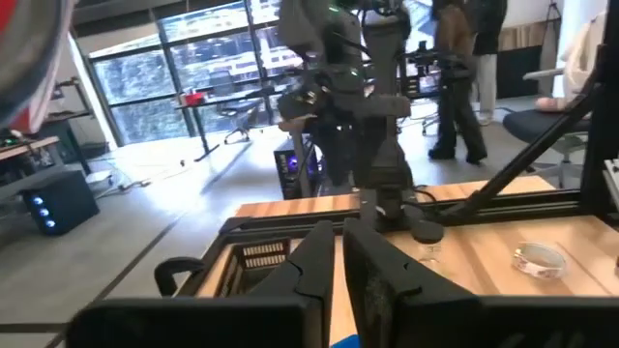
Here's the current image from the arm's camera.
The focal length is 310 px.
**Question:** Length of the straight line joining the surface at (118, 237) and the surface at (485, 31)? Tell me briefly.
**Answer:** About 393 cm, straight-line.

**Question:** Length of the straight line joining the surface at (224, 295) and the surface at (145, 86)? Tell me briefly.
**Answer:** About 534 cm, straight-line.

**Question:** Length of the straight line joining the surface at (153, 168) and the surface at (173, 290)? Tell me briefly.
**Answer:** About 416 cm, straight-line.

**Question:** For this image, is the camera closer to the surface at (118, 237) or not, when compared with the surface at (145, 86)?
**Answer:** Yep.

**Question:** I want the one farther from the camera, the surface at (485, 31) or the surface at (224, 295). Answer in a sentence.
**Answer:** The surface at (485, 31) lies farther out.

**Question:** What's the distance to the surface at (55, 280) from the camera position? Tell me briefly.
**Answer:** Close to 225 cm.

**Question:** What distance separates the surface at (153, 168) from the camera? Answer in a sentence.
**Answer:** That's 428 cm.

